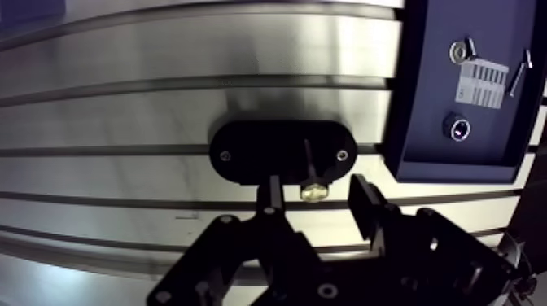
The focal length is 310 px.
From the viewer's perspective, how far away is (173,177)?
0.776 feet

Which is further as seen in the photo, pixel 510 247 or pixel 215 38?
pixel 510 247

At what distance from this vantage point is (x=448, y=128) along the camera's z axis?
19.8cm

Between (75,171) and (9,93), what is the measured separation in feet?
0.314

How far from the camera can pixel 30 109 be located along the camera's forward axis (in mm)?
210

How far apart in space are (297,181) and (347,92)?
2.77 inches

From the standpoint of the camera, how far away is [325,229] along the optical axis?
0.845 ft

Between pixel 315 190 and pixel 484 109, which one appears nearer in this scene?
pixel 315 190

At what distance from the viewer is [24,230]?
275 millimetres

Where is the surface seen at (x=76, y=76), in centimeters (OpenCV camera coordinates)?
(-13.8, -5.9, 19.9)

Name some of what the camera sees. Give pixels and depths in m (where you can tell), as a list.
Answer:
- blue tray (422, 98)
- bolt (312, 190): 0.179 m
- black oval holder (251, 150): 0.213 m

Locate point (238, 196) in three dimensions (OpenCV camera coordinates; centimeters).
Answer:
(-1.8, 3.2, 24.3)

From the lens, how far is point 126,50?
19.2 centimetres

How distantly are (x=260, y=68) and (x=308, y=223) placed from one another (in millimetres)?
132

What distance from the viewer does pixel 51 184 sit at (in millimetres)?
242

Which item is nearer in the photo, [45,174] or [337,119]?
[337,119]

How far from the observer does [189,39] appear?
190 mm

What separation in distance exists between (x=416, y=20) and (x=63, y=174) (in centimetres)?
30.0
